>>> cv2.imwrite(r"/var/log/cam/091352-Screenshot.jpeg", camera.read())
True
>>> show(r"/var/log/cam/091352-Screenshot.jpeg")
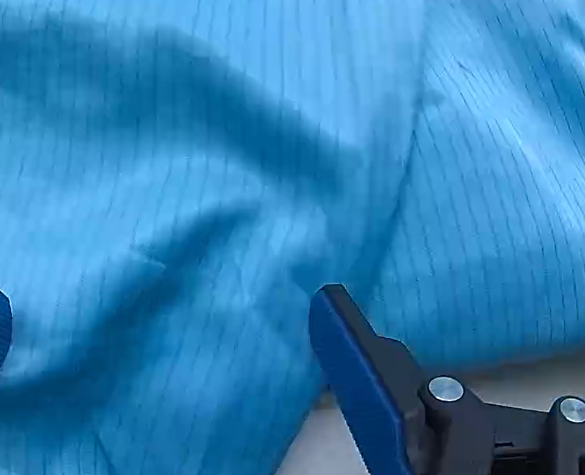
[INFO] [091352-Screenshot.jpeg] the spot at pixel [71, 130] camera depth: 5.4 inches.
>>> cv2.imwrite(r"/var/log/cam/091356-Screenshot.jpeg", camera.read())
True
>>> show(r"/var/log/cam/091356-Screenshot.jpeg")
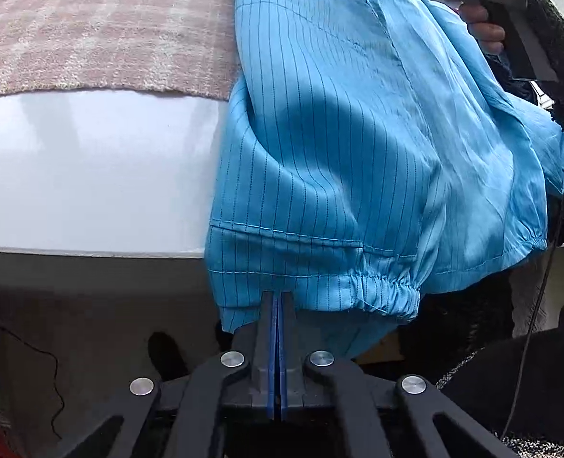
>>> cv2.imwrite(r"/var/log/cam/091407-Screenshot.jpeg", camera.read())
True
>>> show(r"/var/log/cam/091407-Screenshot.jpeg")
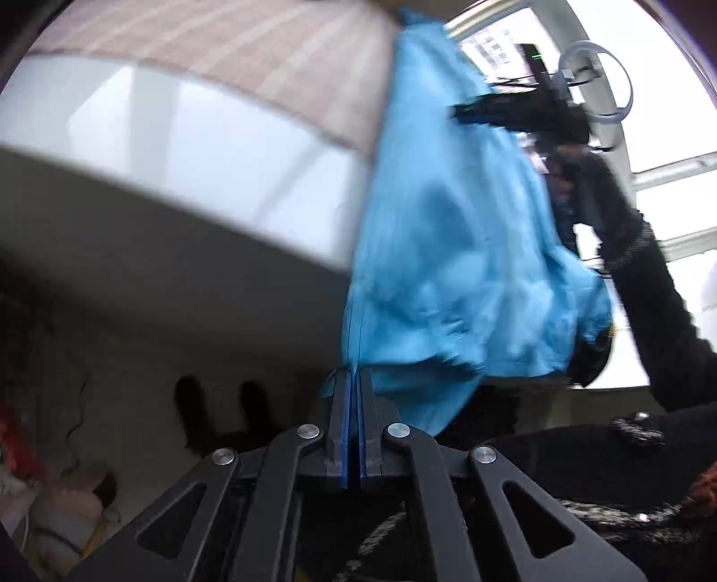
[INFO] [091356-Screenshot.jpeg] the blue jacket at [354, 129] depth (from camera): 4.9 inches.
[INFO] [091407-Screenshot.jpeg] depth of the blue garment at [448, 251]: 7.2 inches.
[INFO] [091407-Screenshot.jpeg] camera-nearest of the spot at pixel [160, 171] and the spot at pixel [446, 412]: The spot at pixel [160, 171].
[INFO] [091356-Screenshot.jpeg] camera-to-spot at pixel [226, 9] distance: 6.4 inches.
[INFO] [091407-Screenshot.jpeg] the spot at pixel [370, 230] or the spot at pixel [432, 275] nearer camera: The spot at pixel [370, 230].
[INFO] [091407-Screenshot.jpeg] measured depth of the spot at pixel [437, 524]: 1.6 inches.
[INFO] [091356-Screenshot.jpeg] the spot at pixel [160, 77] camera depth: 5.1 inches.
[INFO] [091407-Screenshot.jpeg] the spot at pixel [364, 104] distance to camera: 7.2 inches.
